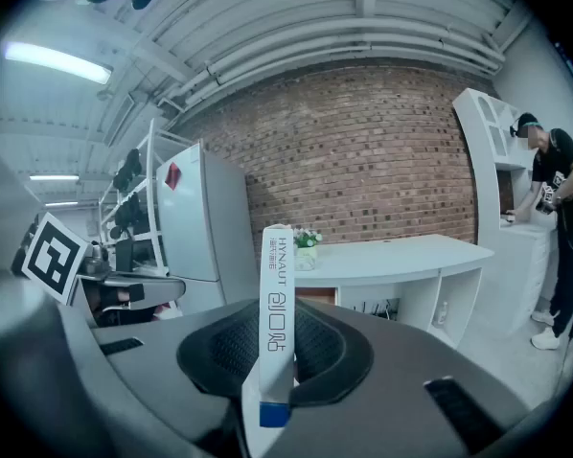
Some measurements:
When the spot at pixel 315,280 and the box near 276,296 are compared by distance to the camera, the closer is the box near 276,296.
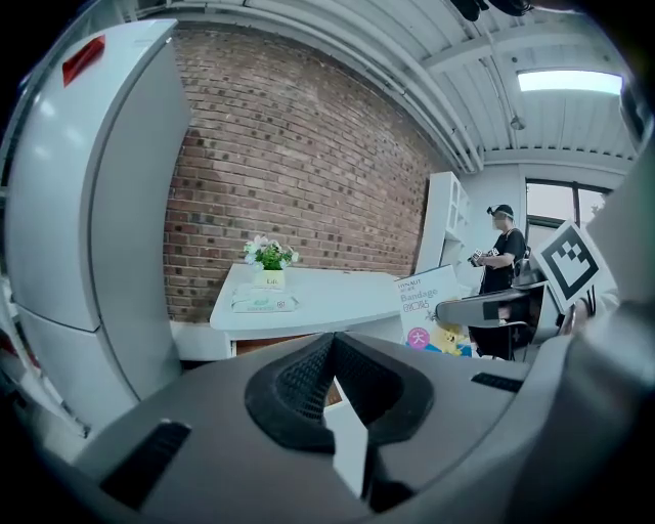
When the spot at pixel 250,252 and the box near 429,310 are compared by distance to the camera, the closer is the box near 429,310.
